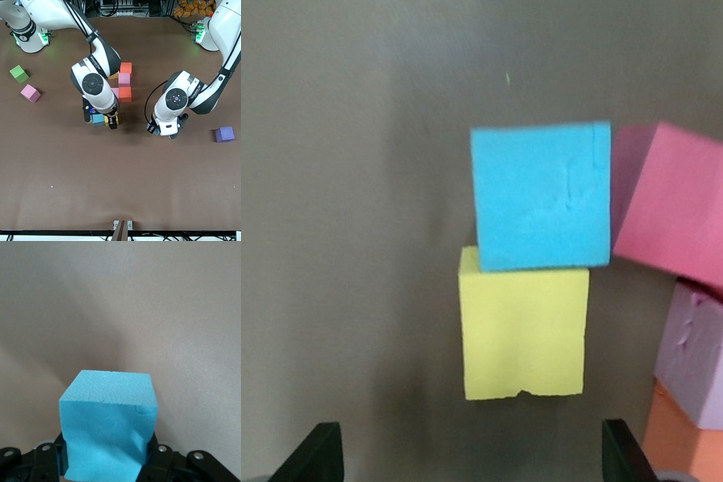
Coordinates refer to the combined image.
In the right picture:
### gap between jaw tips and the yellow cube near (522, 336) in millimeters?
That's about 45 millimeters.

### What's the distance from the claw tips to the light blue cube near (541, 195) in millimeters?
The fingertips are 91 millimeters from the light blue cube near (541, 195).

